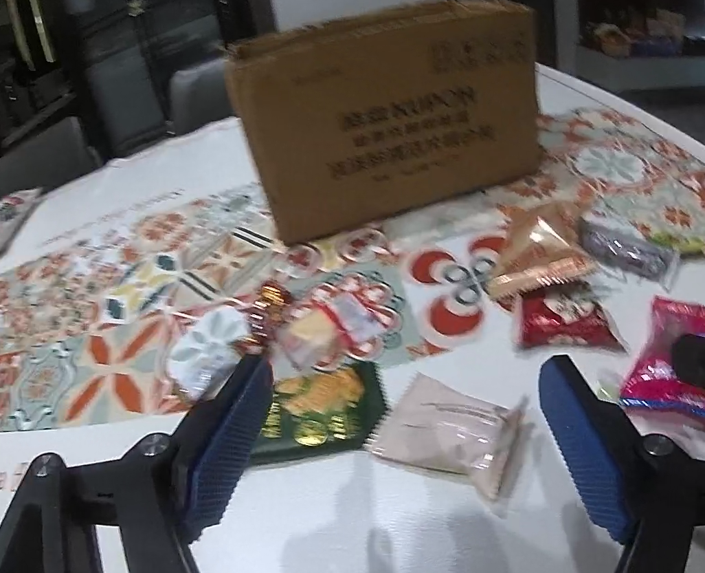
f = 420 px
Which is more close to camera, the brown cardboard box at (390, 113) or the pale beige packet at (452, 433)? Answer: The pale beige packet.
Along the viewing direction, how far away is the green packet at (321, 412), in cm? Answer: 21.4 cm.
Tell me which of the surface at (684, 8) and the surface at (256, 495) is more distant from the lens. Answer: The surface at (684, 8).
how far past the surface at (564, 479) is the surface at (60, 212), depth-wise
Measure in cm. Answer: 43.5 cm.
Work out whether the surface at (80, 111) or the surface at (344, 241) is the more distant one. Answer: The surface at (80, 111).
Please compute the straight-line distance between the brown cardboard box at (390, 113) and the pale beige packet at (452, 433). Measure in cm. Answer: 21.9 cm.
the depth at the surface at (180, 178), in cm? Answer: 54.2 cm.
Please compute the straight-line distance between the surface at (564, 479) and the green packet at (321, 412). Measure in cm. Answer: 12.5 cm.
